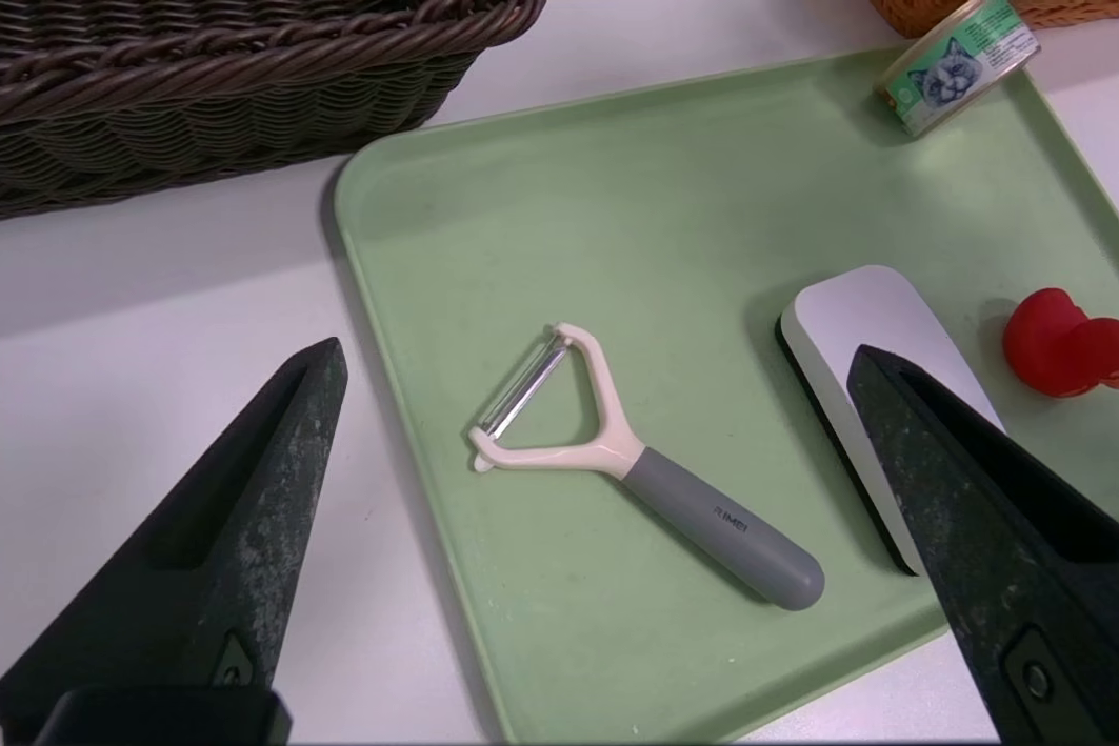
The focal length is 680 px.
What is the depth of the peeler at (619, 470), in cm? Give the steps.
Real size: about 13.7 cm
Endpoints: (510, 384), (794, 609)
Size in the image = sqrt((794 - 510)^2 + (609 - 384)^2) = 362 px
Depth = focal length * real size / size in the image = 680 * 13.7 / 362 = 25.7 cm
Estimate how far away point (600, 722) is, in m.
0.240
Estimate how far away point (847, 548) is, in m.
0.277
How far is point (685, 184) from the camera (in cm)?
32.2
